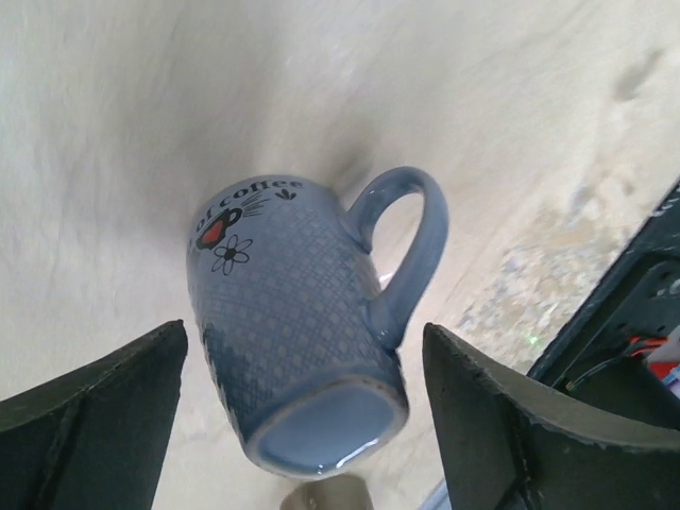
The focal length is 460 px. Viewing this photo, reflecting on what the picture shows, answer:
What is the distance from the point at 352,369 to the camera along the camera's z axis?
0.112 metres

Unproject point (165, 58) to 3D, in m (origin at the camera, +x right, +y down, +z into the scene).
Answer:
(-0.053, -0.059, 0.135)

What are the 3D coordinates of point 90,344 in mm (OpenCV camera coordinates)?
(-106, 38, 189)

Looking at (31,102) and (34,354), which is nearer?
(31,102)

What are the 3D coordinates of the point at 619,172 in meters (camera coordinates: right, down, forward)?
(0.135, -0.040, 0.223)

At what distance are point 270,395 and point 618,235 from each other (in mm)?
225

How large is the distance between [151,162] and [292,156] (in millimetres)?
49

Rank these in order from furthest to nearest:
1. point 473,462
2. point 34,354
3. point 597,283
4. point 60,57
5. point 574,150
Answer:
point 597,283 → point 574,150 → point 34,354 → point 60,57 → point 473,462

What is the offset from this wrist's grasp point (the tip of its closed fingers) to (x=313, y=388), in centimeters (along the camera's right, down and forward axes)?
(0.5, 0.7, -3.8)

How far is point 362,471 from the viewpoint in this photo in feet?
1.070

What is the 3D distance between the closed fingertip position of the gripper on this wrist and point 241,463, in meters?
0.169

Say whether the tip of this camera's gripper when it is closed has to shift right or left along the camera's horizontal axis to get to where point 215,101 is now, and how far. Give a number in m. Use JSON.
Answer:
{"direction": "left", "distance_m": 0.029}

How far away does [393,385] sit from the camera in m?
0.120

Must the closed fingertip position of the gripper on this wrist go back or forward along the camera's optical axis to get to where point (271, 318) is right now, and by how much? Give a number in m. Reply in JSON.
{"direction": "back", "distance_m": 0.032}

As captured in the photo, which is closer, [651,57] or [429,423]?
[651,57]

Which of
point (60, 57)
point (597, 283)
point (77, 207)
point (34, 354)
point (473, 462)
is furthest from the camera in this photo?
point (597, 283)

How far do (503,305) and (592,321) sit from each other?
0.077 meters

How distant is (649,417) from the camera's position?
0.867ft

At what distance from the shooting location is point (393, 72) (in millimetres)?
159

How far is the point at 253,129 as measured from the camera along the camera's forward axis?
0.512 feet

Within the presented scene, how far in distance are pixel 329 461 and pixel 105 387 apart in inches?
2.53

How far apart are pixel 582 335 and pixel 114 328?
10.78 inches

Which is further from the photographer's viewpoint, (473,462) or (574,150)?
(574,150)

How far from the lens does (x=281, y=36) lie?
141mm

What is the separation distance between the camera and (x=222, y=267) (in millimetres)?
130

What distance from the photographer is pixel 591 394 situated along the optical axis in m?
0.290

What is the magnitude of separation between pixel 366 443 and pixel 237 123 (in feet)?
0.357
